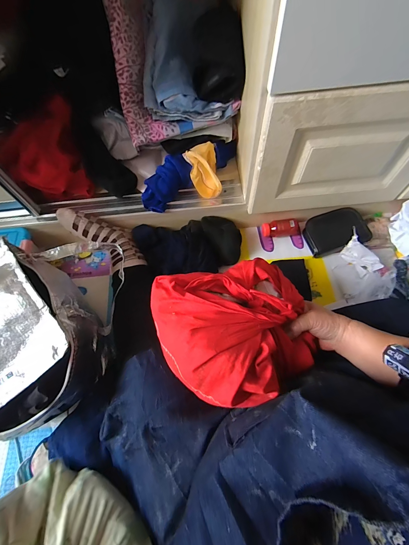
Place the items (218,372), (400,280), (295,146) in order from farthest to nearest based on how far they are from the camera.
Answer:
(400,280) → (295,146) → (218,372)

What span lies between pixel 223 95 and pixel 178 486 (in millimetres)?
726

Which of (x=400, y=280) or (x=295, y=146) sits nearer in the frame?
(x=295, y=146)

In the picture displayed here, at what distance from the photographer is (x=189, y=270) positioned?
24.39 inches

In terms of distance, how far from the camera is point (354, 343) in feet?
1.37

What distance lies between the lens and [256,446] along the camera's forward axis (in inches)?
10.01

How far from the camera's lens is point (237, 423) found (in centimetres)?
35.9

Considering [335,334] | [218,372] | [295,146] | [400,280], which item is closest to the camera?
[218,372]

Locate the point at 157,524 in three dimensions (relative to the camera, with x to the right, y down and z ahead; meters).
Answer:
(-0.069, 0.370, 0.379)

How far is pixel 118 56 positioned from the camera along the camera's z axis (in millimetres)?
549

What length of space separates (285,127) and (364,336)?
38.2cm

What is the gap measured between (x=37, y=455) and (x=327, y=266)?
0.80 meters

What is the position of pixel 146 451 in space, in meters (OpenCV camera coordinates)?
(-0.092, 0.282, 0.406)

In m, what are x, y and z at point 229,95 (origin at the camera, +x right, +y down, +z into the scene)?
(0.054, -0.387, 0.565)

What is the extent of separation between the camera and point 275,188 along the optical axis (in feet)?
1.99

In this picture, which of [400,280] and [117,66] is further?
[400,280]

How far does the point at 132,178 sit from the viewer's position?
0.74 m

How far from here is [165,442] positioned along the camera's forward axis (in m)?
0.41

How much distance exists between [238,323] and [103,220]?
1.515 feet

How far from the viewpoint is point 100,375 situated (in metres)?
0.58

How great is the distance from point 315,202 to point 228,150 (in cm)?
27.1

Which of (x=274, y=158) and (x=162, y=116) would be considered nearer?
(x=274, y=158)

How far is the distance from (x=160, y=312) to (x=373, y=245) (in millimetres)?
635
